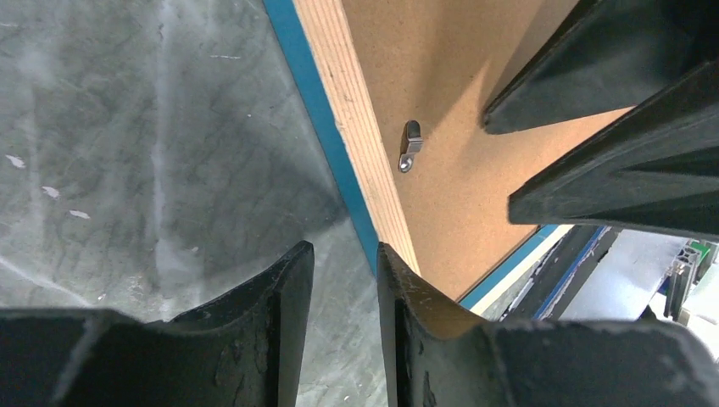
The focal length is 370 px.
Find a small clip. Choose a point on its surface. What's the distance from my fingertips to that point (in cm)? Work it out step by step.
Where the fingertips would meet: pixel (343, 248), depth: about 14.9 cm
Small clip: pixel (410, 146), depth: about 14.9 cm
Forward = object depth - fingertip depth = 14.9 - 14.9 = 0.0 cm
Right of the fingertips: about 2.7 cm
Down from the fingertips: about -4.2 cm
Total distance = sqrt(forward^2 + right^2 + down^2) = sqrt(0.0^2 + 2.7^2 + (-4.2)^2) = 5.0 cm
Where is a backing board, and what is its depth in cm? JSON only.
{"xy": [457, 67], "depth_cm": 15.2}
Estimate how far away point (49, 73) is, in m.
0.089
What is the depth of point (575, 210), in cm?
12.5
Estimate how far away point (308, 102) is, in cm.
12.9
